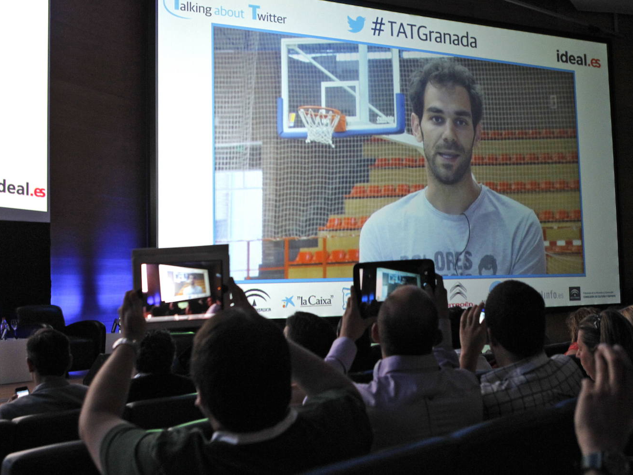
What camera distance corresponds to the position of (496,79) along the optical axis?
606 centimetres

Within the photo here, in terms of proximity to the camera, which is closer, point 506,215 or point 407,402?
point 407,402

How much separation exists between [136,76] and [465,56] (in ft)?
10.5

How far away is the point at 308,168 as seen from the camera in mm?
5293

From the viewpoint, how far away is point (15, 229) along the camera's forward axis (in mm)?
5038

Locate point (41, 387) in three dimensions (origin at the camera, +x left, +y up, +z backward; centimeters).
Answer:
(98, -53, -210)

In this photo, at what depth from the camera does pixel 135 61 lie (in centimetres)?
539

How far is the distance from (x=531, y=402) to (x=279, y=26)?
440 centimetres

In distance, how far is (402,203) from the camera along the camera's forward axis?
18.4 feet

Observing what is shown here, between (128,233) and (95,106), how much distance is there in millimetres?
1154

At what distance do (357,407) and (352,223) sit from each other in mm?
4359

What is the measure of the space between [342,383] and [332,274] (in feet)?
13.4

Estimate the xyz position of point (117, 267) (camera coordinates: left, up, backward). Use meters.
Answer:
(1.79, -0.27, -5.32)

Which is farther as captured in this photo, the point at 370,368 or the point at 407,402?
the point at 370,368

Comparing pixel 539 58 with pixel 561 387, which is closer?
pixel 561 387

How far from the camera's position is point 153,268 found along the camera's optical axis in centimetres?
187

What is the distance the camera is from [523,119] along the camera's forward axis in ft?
20.2

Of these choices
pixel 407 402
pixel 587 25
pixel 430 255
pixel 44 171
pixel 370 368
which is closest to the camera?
pixel 407 402

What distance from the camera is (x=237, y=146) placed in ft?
16.5

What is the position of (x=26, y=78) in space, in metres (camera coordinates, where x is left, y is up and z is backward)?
(2.25, 1.23, -4.57)

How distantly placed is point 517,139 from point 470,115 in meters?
0.64

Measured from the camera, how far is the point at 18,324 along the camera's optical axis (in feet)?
15.3

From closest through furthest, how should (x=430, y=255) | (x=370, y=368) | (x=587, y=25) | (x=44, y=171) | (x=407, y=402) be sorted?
(x=407, y=402), (x=370, y=368), (x=44, y=171), (x=430, y=255), (x=587, y=25)
